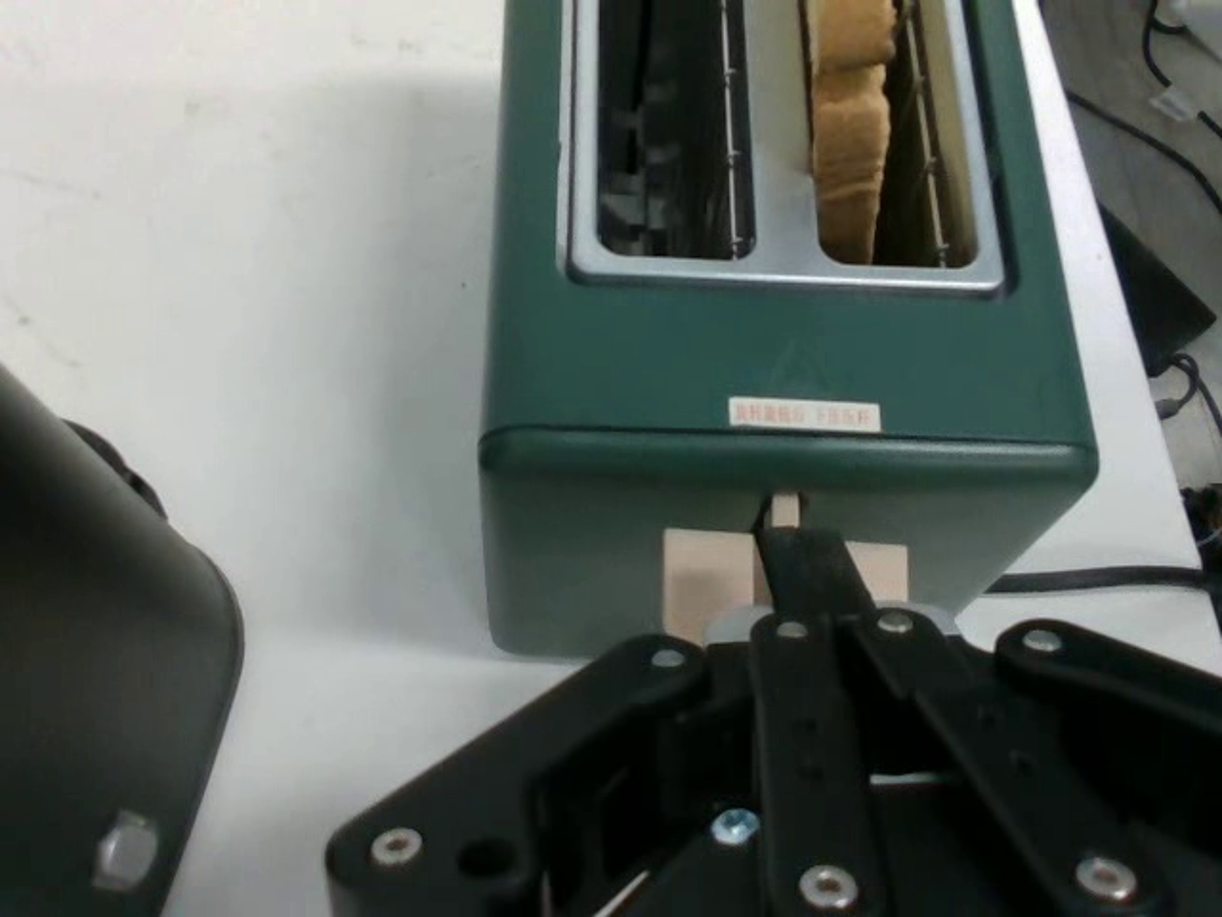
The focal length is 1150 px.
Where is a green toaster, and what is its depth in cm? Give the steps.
Location: (694, 367)
Edge pixels: (489, 327), (1072, 327)
Size in the image = 1072 − 489 = 583 px
Real size ≈ 12.1 cm
Distance = focal length × real size ÷ size in the image = 1150 × 12.1 ÷ 583 = 23.9 cm
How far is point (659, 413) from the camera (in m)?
0.226
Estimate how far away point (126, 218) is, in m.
0.430
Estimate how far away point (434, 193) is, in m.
0.443
